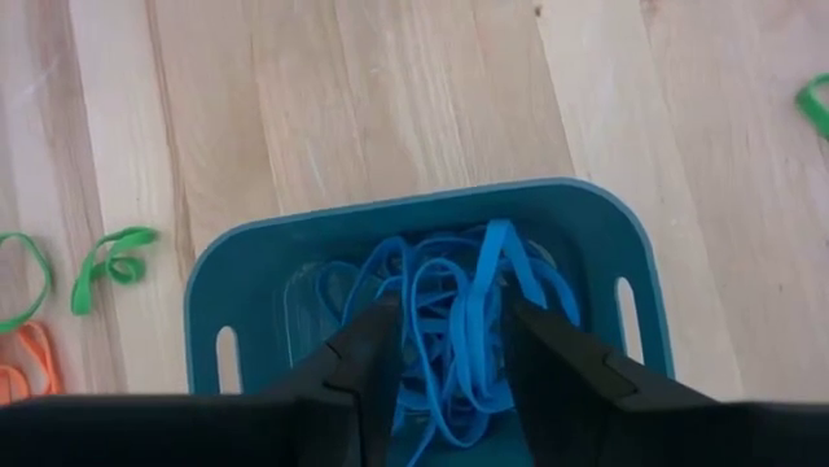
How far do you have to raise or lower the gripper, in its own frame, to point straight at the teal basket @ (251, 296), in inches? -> 1.1 in down
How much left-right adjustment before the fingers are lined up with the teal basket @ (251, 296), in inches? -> 3.1 in to the left
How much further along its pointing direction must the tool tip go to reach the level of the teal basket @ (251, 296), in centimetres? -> 5.6 cm
